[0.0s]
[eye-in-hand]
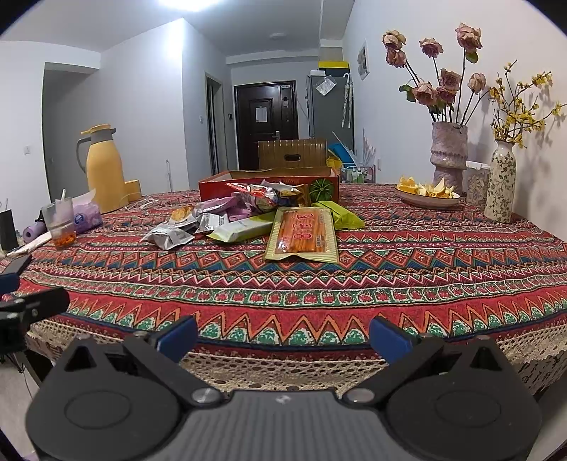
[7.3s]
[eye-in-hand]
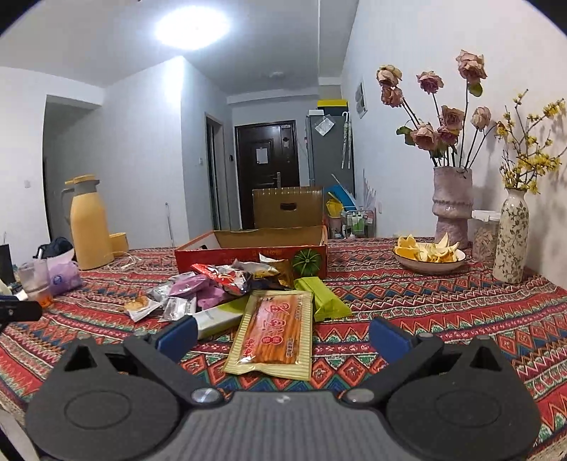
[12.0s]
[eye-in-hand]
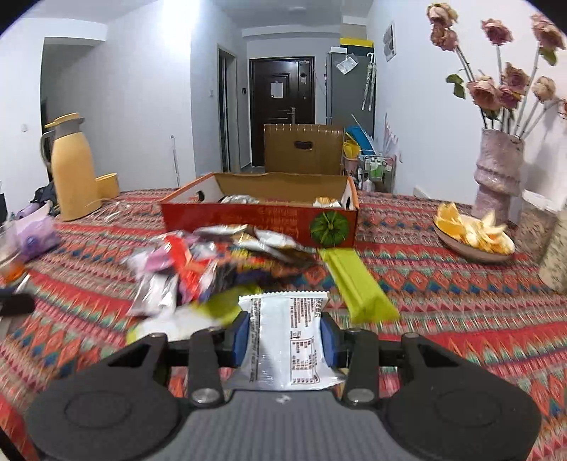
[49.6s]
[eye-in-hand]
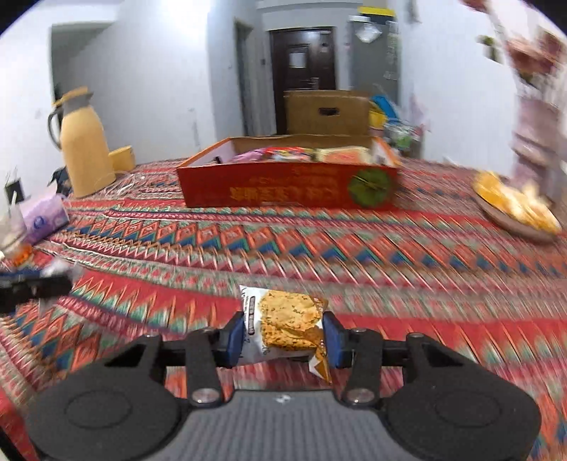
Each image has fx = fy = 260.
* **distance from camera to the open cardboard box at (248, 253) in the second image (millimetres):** 528
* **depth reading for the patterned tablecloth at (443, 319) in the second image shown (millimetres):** 321
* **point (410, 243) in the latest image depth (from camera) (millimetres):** 285
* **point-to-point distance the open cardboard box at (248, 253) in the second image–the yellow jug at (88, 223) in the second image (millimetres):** 587
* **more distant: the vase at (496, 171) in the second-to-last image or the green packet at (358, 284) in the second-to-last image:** vase
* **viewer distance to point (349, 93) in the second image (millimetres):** 2720
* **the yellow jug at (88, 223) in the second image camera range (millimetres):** 670
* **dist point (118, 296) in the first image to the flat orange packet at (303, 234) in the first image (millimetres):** 262
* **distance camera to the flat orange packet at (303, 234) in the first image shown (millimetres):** 374
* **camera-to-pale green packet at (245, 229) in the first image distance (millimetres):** 402
